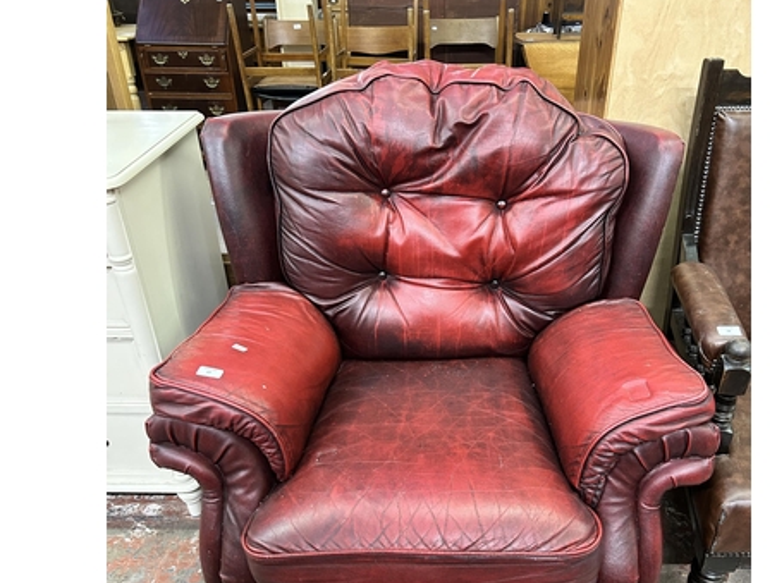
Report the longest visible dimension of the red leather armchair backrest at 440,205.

That's around 0.81 m.

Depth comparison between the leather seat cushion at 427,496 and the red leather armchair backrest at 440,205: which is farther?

It would be the red leather armchair backrest.

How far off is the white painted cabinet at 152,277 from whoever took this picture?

It's 1.64 m away.

